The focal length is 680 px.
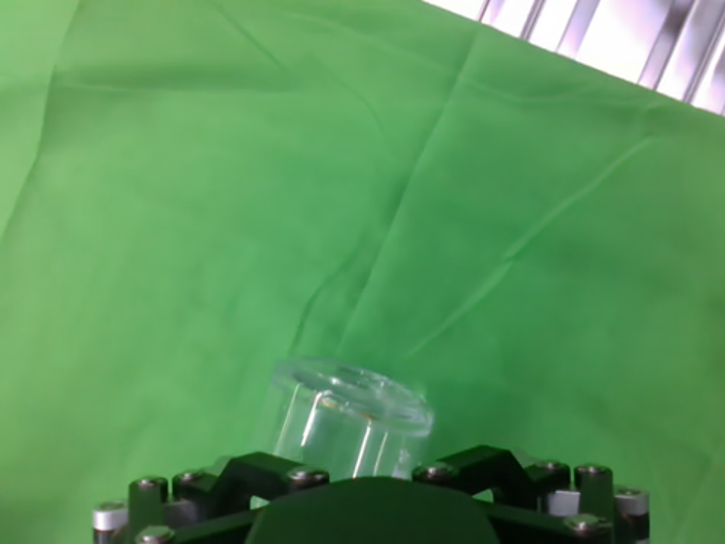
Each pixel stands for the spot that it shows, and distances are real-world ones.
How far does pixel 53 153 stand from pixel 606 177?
0.268 metres

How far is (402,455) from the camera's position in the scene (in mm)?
319

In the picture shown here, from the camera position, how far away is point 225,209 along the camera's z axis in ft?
1.101

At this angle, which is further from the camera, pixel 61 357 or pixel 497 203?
pixel 61 357

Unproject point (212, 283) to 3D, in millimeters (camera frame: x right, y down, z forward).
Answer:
(-74, 6, 338)

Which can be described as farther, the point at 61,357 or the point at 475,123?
the point at 61,357

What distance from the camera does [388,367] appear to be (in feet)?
1.079

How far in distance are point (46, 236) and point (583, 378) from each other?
272 millimetres

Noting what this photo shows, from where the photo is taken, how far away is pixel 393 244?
0.325 meters

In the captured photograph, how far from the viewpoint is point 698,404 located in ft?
1.015

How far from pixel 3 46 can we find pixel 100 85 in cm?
5.3

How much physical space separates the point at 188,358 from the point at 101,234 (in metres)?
0.075

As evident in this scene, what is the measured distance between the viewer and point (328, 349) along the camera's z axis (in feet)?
1.090

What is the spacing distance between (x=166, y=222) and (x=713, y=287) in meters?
0.260

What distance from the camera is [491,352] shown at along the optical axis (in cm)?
32.2

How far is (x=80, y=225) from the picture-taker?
1.134ft

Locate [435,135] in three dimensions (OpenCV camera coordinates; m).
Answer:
(0.035, -0.064, 0.320)

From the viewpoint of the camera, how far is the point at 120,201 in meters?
0.342

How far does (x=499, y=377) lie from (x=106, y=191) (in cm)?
21.3

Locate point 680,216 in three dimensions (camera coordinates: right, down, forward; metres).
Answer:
(0.144, -0.025, 0.306)

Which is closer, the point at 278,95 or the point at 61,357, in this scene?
the point at 278,95
